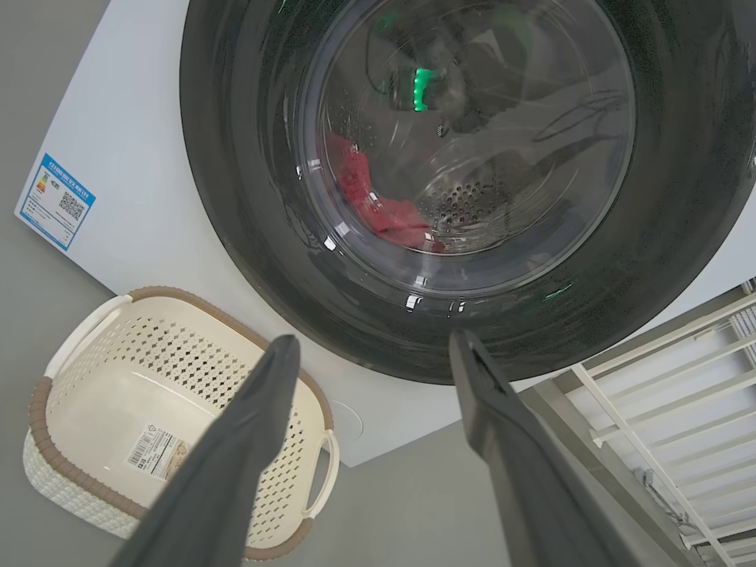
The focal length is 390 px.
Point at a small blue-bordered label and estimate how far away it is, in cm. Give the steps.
Position in the image: (59, 199)
Edge pixels: (30, 187), (84, 218)
Size in pixels = √((84 - 30)² + (218 - 187)²) = 62 px
Physical size ≈ 6.8 cm
Distance from the camera = focal length · physical size / size in pixels = 390 · 6.8 / 62 = 42.8 cm
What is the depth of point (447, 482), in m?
0.817
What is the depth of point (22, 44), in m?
0.583
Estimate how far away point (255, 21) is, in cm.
29.0
